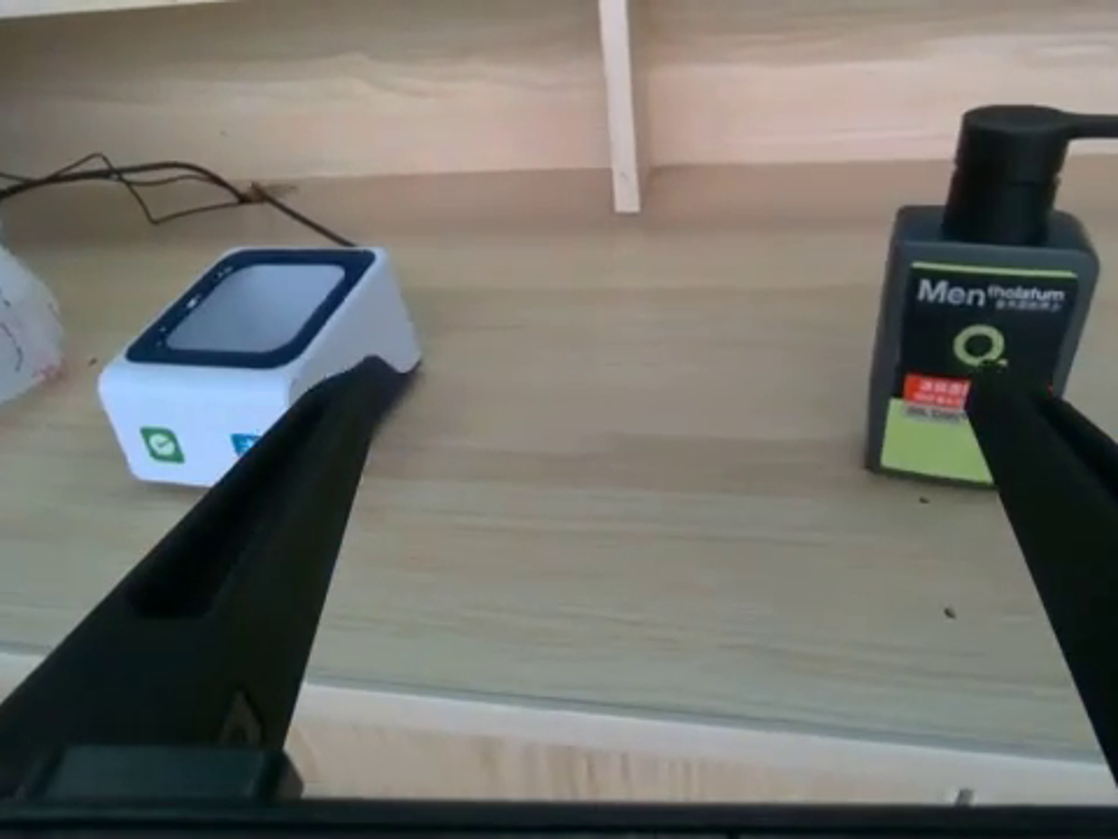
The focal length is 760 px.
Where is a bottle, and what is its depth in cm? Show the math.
Position in the image: (993, 264)
Edges: (943, 479), (1030, 104)
Apparent size = sqrt((1030 - 943)^2 + (479 - 104)^2) = 385 px
Physical size ≈ 13.5 cm
Depth = focal length * physical size / apparent size = 760 * 13.5 / 385 = 26.6 cm
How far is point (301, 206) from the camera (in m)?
0.621
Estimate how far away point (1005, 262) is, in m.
0.247
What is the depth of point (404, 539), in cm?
31.2
